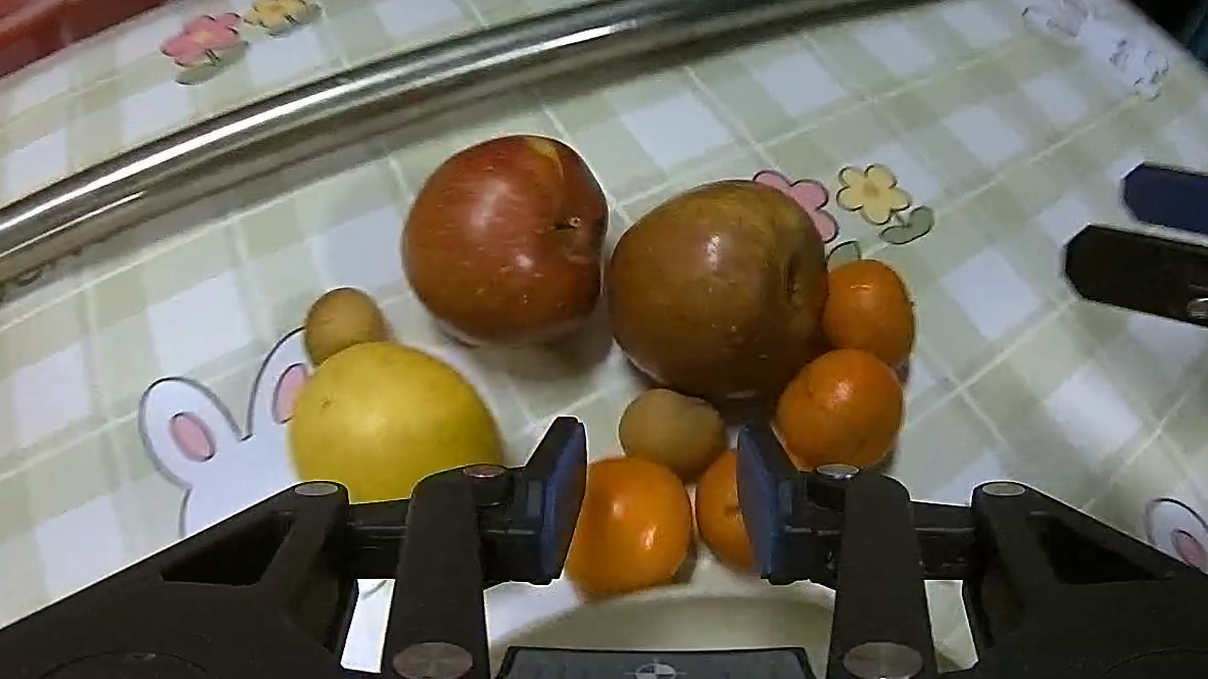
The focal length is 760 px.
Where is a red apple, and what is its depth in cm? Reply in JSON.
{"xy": [503, 228], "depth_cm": 19.8}
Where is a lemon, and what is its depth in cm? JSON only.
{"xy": [384, 417], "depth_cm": 16.2}
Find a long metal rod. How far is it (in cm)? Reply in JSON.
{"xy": [361, 103], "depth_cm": 25.8}
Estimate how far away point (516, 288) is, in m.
0.199
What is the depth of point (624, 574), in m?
0.175
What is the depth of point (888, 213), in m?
0.288
